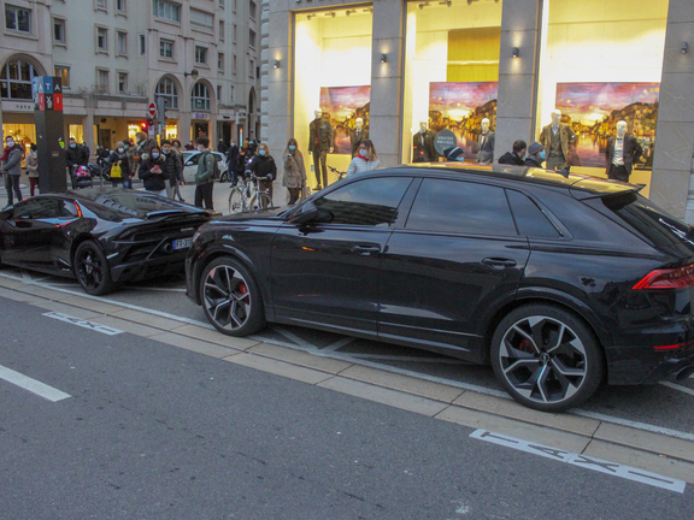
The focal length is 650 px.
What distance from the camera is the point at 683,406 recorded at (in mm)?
4828

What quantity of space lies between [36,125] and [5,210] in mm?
5922

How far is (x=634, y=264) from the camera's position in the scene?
4.30m

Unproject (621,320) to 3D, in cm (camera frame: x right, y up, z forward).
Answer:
(181, -40, 429)

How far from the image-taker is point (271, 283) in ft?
19.6

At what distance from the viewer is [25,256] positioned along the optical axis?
901cm

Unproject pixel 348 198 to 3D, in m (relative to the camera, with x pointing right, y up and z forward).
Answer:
(0.02, 0.54, 5.67)

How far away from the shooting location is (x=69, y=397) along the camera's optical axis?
15.8ft

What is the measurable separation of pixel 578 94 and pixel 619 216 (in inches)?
385

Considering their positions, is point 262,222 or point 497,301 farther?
point 262,222

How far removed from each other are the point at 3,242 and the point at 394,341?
6.87 meters

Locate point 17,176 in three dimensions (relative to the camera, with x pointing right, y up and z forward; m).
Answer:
(-9.06, 2.30, 17.74)

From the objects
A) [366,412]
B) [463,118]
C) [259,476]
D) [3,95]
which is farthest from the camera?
[3,95]

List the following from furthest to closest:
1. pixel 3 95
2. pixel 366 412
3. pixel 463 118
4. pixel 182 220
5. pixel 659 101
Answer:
pixel 3 95
pixel 463 118
pixel 659 101
pixel 182 220
pixel 366 412

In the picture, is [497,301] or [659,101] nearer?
[497,301]

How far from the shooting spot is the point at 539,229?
15.4 feet

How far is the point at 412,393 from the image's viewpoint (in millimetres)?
5028

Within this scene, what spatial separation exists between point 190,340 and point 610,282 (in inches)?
154

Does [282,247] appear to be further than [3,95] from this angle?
No

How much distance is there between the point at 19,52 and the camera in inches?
1581

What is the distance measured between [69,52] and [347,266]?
47.3 meters

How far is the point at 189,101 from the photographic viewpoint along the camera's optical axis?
55.9m

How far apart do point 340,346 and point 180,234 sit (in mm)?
3245
